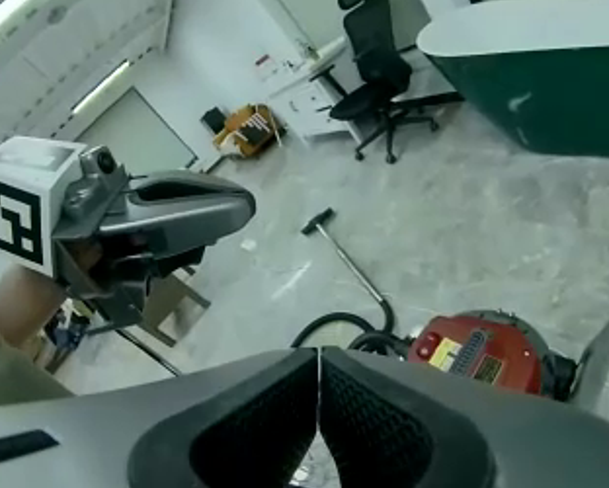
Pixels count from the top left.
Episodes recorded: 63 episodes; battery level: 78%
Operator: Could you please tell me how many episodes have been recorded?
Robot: 63 episodes
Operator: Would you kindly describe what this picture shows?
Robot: A wide, tilted view of a room with a grey floor, showing a red vacuum cleaner with its hose, a black office chair, a white desk and a second gripper device on the left.
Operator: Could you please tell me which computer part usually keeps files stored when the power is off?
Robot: The storage drive
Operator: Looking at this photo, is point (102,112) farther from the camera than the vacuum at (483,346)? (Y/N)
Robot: Y
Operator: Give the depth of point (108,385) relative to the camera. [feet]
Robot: 7.9
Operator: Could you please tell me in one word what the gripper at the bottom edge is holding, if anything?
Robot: Nothing
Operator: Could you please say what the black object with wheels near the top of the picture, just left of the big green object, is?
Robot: An office chair
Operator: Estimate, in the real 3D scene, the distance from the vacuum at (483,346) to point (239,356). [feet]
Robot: 4.6
